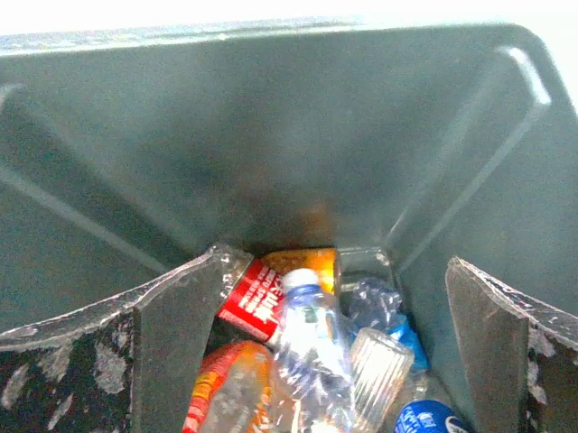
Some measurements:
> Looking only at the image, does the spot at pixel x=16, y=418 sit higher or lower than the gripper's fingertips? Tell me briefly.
In the image, the spot at pixel x=16, y=418 appears lower than the gripper's fingertips.
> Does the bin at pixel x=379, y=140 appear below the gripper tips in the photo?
No.
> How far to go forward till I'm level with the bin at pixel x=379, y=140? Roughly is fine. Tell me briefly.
The approach depth from the fingertips to the bin at pixel x=379, y=140 is about 12 centimetres.
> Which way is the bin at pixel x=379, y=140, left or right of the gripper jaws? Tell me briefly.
Horizontally, the bin at pixel x=379, y=140 is offset from the gripper to the right.
